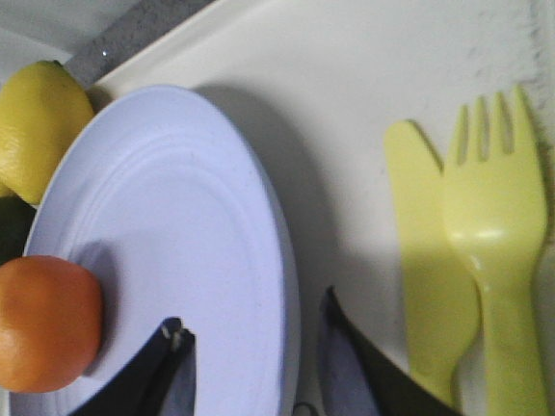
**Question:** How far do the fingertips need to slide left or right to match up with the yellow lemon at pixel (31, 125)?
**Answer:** 13.1 cm to the left

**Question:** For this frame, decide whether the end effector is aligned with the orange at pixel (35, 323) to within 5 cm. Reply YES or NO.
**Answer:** NO

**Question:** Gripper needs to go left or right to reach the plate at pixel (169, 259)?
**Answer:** Left

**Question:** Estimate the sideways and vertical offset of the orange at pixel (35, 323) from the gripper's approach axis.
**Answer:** 10.4 cm to the left and 5.7 cm down

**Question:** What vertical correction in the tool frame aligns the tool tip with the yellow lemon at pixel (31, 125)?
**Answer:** 2.4 cm up

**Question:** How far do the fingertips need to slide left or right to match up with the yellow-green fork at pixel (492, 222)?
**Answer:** 6.5 cm to the right

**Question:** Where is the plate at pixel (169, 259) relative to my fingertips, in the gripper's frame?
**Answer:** 4.2 cm to the left, 3.4 cm down and 12.4 cm forward

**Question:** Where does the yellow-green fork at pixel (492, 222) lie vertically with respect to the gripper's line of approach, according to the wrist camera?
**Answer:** 2.4 cm up

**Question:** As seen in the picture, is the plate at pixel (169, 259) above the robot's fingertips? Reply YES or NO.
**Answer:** YES

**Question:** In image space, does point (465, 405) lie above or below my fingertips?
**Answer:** Below

